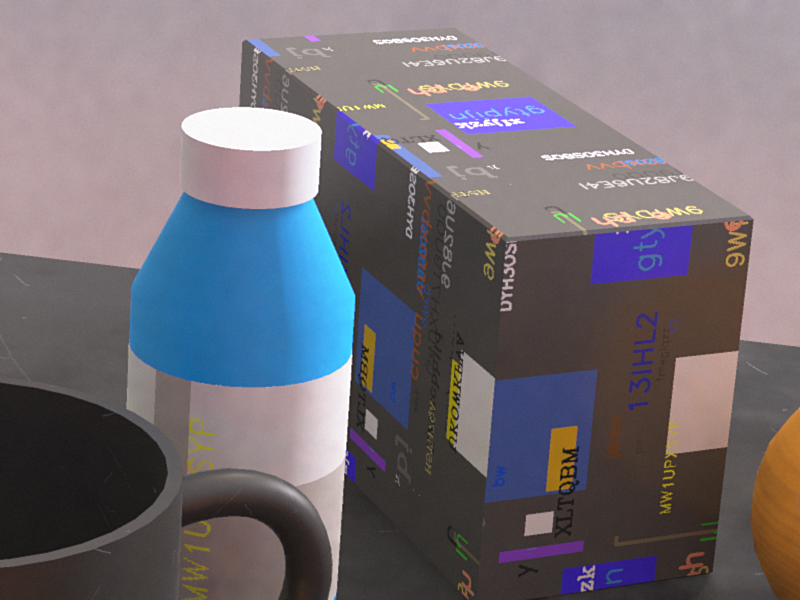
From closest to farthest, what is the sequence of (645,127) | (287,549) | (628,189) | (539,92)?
(287,549) → (628,189) → (539,92) → (645,127)

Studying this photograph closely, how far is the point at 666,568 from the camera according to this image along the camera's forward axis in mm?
699

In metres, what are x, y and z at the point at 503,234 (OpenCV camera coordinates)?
(0.023, -0.015, 0.649)

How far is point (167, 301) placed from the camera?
23.99 inches

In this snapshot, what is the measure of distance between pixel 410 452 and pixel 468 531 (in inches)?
1.37

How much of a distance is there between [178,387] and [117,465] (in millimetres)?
29

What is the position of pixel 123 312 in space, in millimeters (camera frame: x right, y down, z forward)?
(-82, 4, 845)

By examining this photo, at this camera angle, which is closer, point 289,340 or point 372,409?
point 289,340

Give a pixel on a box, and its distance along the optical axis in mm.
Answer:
(518, 314), 655 mm

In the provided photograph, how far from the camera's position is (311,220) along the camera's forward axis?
61.5cm

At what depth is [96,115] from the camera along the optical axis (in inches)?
40.93

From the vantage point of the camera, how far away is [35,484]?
603 mm

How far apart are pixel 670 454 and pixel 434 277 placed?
0.233 feet

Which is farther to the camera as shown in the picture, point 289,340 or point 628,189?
point 628,189

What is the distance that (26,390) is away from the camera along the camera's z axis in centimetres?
59.6

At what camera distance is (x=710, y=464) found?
0.69 meters

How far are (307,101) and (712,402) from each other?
0.14m

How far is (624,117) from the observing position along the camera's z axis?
100.9cm
